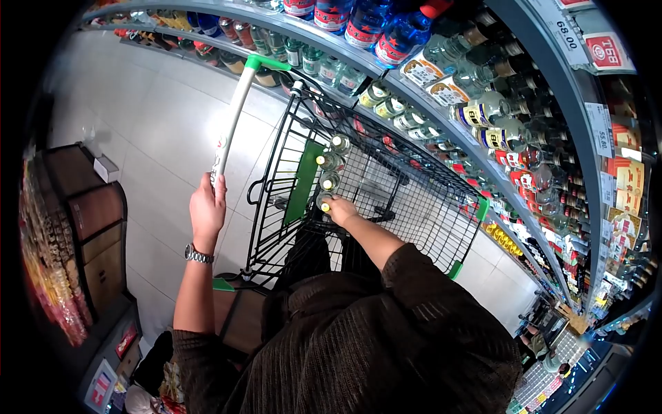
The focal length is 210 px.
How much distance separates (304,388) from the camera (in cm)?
17.1

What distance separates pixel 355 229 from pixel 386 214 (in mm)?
497

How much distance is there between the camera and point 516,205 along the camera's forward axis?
24.82 inches

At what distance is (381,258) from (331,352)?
0.821 ft

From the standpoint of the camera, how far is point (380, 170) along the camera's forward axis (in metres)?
0.999

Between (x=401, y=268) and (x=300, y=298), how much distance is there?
0.889 feet

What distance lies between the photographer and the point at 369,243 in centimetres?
50.4

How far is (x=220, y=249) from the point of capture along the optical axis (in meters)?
1.741

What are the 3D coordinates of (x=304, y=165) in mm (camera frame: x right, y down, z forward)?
(-132, -129, 623)

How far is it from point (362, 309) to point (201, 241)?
308 mm

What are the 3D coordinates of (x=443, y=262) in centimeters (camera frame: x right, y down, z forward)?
(44.2, 24.9, 88.5)

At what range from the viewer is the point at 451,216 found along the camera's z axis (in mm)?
921

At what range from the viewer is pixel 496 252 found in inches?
88.38

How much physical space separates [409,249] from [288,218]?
1.328 feet

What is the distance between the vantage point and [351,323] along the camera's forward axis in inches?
10.82

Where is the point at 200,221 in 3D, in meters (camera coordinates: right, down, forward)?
(-0.273, 0.024, 0.323)

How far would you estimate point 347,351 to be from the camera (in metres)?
0.220
